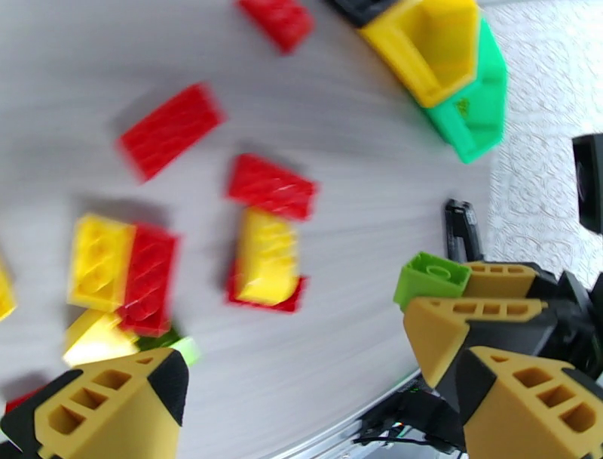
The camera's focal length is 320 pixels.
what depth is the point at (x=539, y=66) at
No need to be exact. 18 inches
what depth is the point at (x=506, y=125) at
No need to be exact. 22 inches
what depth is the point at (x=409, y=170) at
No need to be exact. 14 inches
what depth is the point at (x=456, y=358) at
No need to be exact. 4 inches
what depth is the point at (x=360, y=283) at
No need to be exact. 13 inches
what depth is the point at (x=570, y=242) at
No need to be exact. 18 inches
